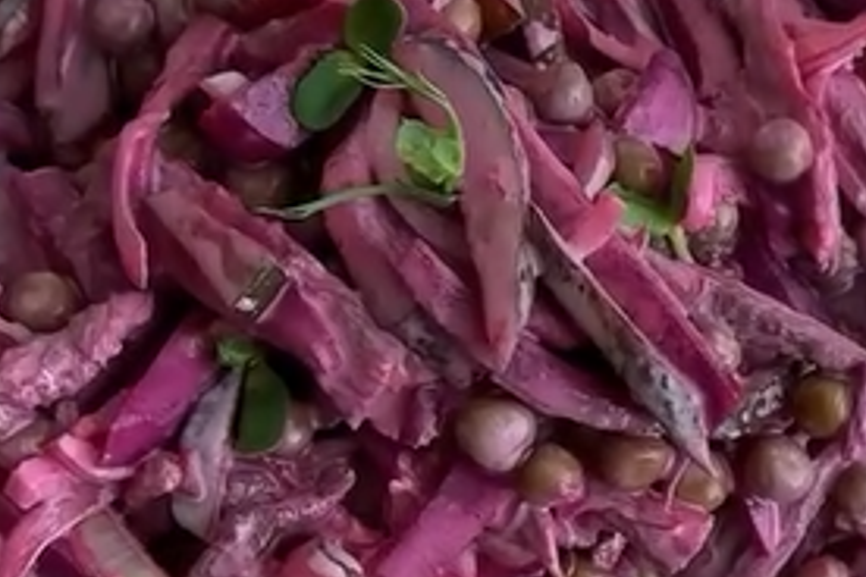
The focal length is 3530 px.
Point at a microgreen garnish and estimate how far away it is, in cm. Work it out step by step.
Pixel: (365, 76)
Edges: (349, 7), (406, 199)
Size in the image = √((406 − 349)² + (199 − 7)²) = 200 px
Physical size ≈ 3.3 cm
Depth = focal length × physical size / size in the image = 3530 × 3.3 / 200 = 58.2 cm
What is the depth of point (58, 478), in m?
0.567
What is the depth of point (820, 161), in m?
0.606
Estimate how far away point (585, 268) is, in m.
0.578
